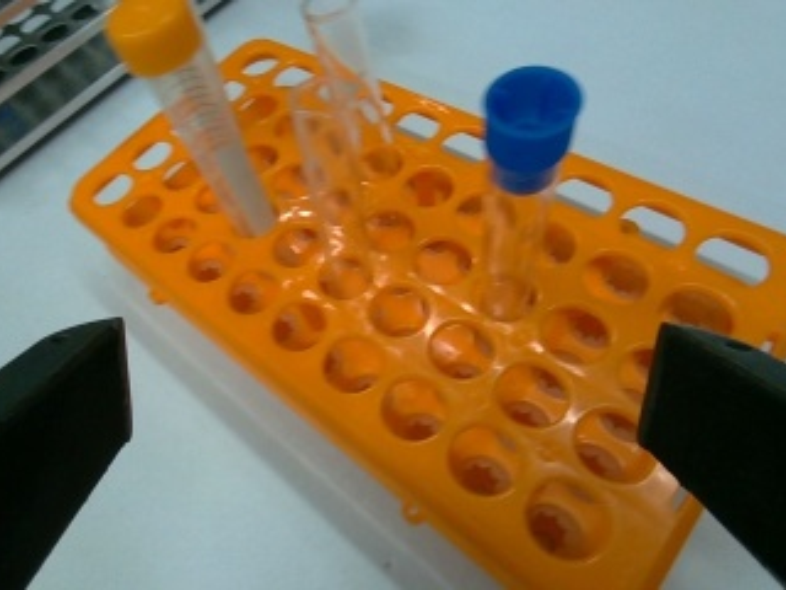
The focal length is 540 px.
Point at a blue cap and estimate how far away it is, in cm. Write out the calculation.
Location: (534, 97)
Edges: (533, 67), (533, 192)
Size in pixels = 192 − 67 = 125 px
Physical size ≈ 2.2 cm
Distance from the camera = focal length × physical size ÷ size in pixels = 540 × 2.2 ÷ 125 = 9.5 cm
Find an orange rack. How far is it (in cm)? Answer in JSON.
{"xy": [480, 409], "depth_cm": 14.3}
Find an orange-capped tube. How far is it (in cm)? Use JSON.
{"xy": [153, 30], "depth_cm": 12.2}
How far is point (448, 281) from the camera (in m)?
0.167
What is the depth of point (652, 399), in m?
0.087
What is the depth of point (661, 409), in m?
0.085
